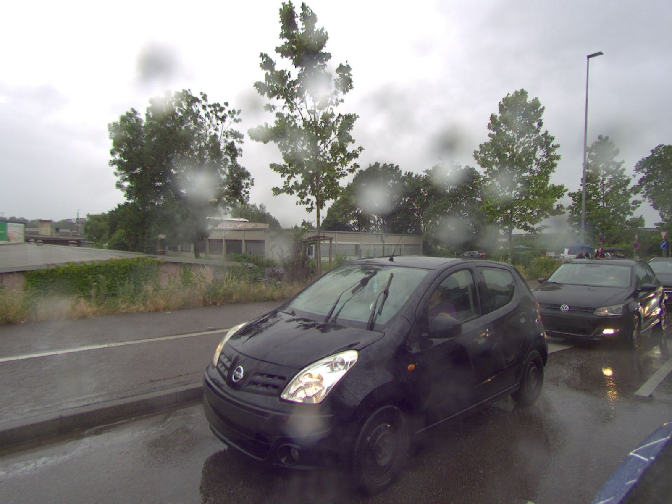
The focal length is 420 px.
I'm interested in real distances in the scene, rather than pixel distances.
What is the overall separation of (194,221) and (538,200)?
23.7 m

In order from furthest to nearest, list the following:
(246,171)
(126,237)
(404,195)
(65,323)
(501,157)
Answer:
(404,195), (126,237), (246,171), (501,157), (65,323)

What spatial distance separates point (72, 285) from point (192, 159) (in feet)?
59.7

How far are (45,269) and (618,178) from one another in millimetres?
32362

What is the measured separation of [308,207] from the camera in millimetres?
13093

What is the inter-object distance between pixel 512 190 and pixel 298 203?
1284cm

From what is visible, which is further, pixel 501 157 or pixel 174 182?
pixel 174 182

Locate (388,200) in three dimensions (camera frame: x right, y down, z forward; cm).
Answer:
(906, -861, 7364)

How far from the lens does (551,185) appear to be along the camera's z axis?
1935 cm

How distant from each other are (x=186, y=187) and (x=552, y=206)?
83.2ft

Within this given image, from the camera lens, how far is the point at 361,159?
42.4ft

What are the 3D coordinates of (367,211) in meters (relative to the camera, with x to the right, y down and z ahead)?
(5.45, -6.87, 73.90)

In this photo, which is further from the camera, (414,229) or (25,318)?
(414,229)

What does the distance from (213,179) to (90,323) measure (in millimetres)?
30215

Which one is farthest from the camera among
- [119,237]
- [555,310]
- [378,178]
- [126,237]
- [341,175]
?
[378,178]

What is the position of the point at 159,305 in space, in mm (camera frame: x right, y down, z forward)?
(-3444, 999, 7942)

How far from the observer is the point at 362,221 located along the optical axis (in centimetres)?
8023

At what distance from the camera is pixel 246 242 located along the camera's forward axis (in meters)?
50.0

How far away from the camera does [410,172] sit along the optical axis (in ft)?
252

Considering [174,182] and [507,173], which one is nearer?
[507,173]

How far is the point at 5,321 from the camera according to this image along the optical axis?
630 centimetres

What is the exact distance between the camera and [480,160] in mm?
20733

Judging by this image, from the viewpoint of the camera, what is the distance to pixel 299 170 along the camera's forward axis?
12008 mm
